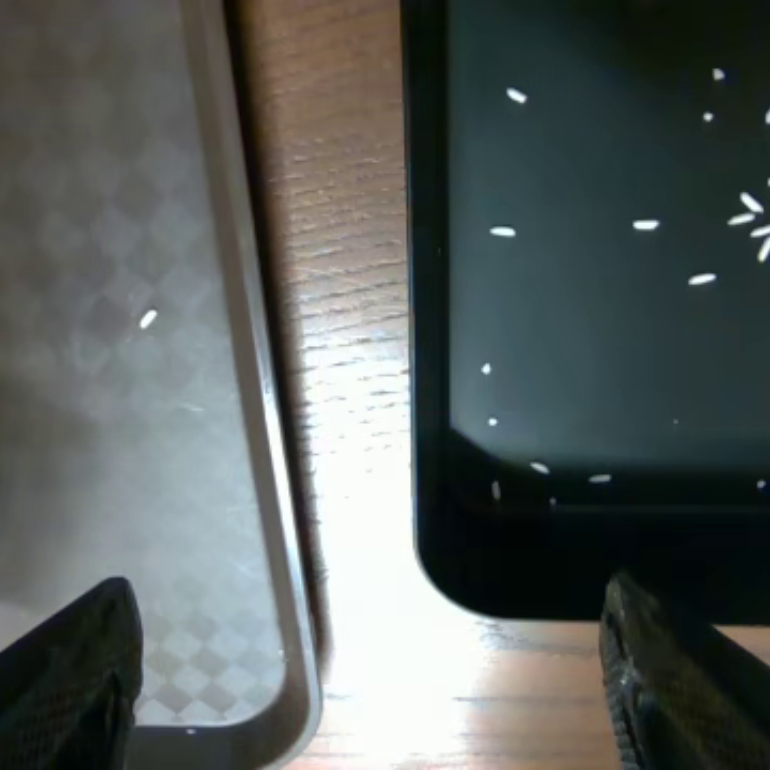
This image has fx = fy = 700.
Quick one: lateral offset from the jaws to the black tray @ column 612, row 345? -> 7.2 centimetres to the right
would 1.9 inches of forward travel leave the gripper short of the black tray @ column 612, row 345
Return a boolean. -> true
